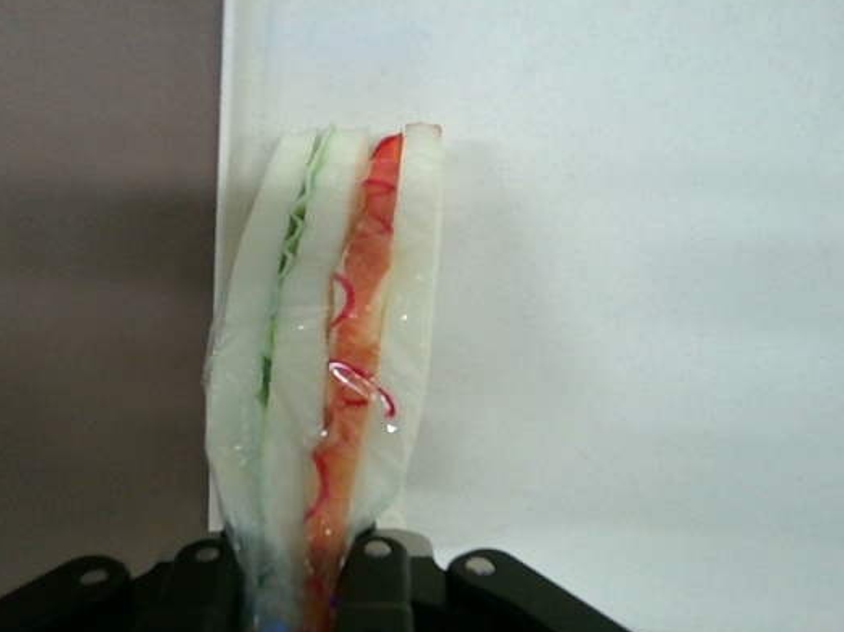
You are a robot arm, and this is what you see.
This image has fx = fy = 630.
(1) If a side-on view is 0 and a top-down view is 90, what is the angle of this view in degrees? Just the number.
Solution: 73
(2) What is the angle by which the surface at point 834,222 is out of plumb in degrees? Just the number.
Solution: 90
